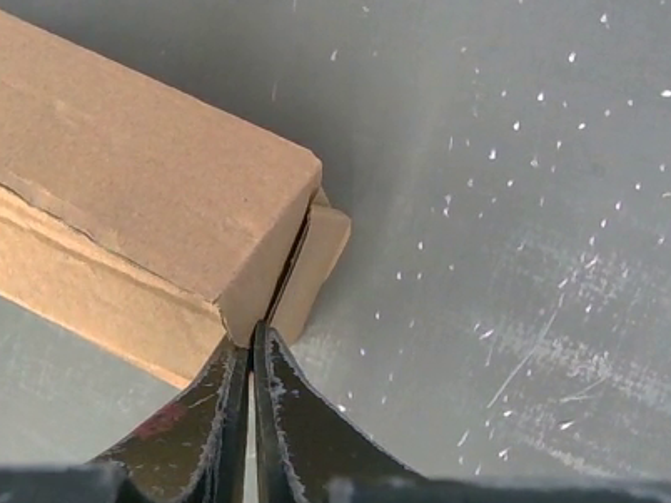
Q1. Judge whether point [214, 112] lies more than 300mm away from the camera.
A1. No.

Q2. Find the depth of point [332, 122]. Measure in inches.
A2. Estimated at 9in.

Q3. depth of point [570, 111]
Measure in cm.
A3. 22cm from the camera.

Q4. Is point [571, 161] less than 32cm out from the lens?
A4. Yes.

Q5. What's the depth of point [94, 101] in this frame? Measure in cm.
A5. It's roughly 14cm from the lens.

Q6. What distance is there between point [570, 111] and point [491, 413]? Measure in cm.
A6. It's about 10cm.

